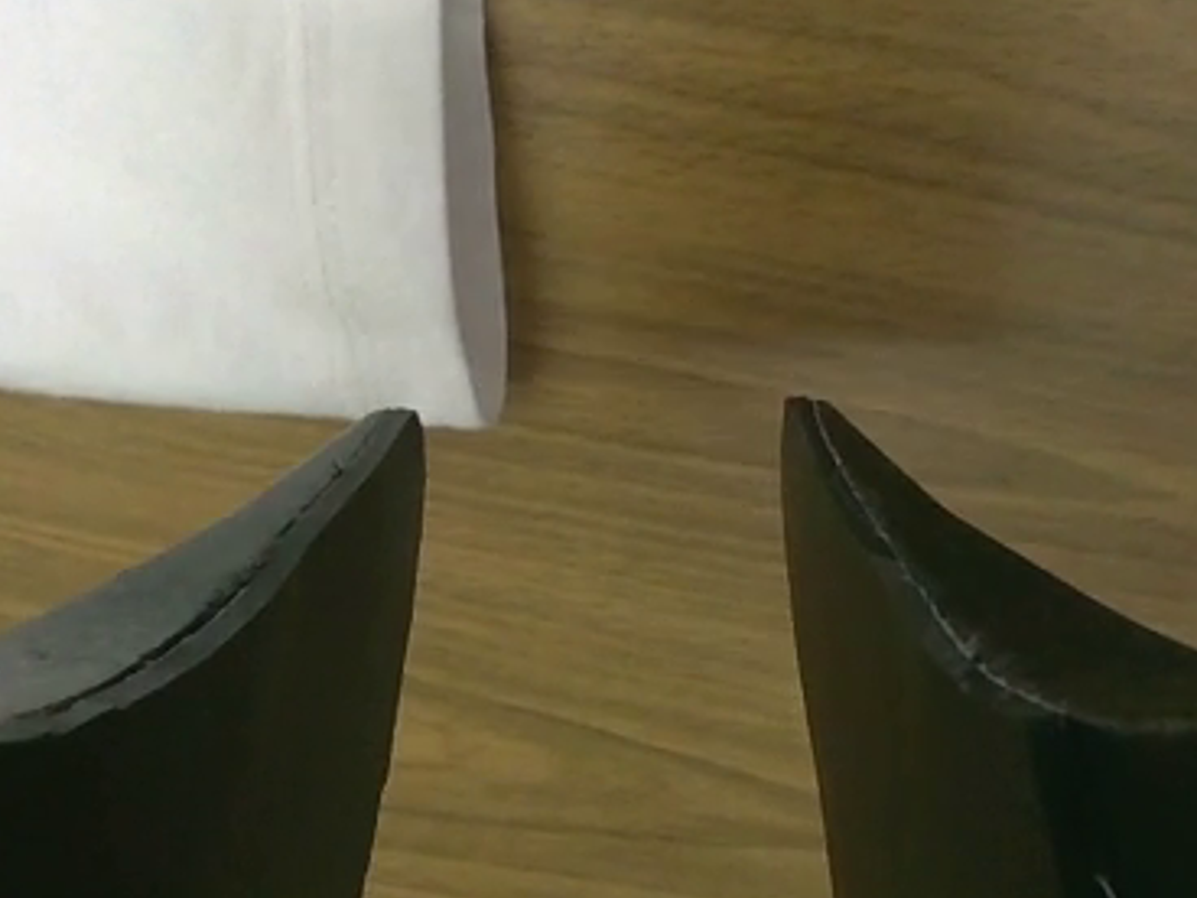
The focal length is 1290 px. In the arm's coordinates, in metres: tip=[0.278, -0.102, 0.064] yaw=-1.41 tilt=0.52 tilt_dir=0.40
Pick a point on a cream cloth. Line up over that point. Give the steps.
Cream cloth: at (40, 53)
Spot straight below the gripper: (644, 302)
Error right in the picture: about -0.082 m
Error up in the picture: about 0.037 m
Picture right, in the arm's axes = (cos(yaw), sin(yaw)) = (cos(-1.41), sin(-1.41)) = (0.160, -0.987)
Picture up, in the arm's axes = (-sin(yaw), cos(yaw)) = (0.987, 0.160)
Move = error right * picture right + error up * picture up = -0.082 * (0.160, -0.987) + 0.037 * (0.987, 0.160) = (0.023, 0.087) m
Goal = tip + move = (0.278, -0.102) + (0.023, 0.087) = (0.301, -0.015) m
Distance to move = sqrt(0.023^2 + 0.087^2) = 0.090 m
Already lined up (within 0.02 m)? 0.090 >= 0.02, so no
